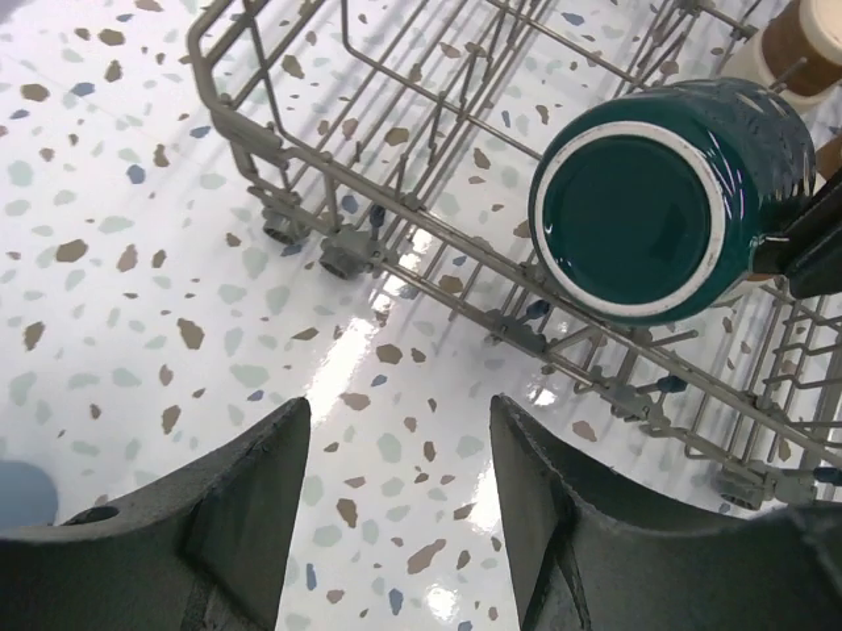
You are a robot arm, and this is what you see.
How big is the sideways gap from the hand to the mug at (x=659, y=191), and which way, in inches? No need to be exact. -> right by 3 inches
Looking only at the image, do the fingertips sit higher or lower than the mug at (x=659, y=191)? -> lower
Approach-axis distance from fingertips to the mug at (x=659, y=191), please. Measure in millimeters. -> ~61 millimeters
